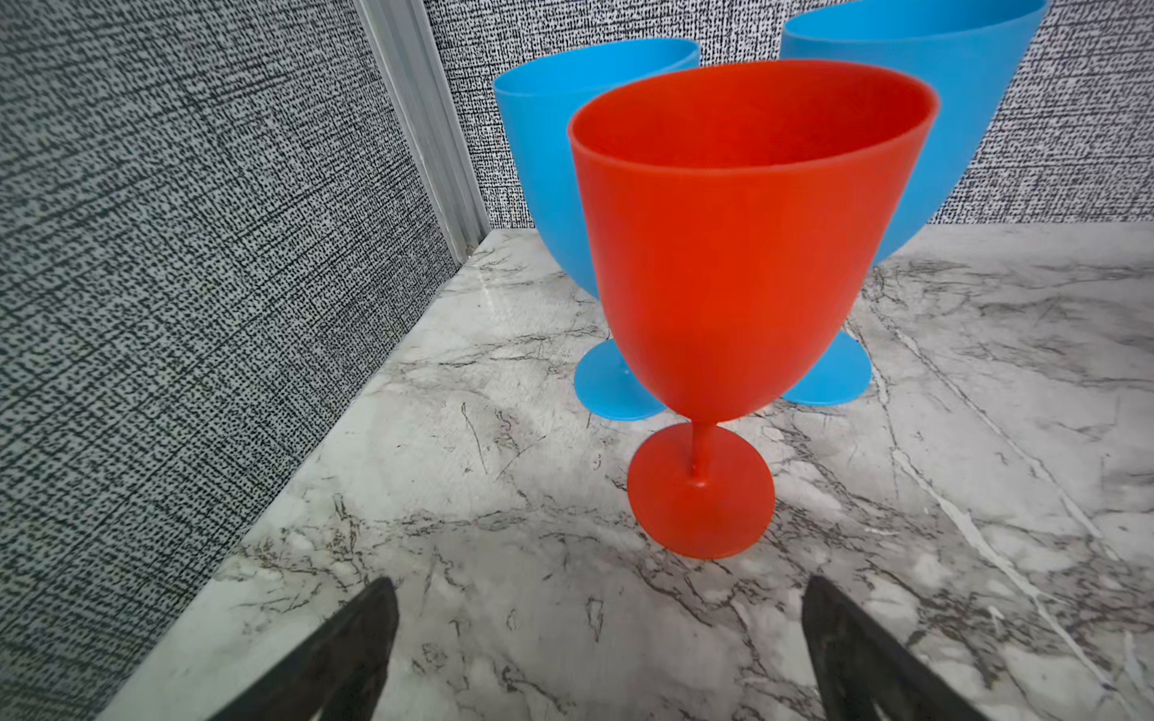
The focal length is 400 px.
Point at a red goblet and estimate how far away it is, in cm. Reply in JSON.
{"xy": [743, 128], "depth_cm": 12.8}
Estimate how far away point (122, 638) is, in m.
0.228
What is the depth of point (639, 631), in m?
0.172
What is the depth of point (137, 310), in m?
0.224
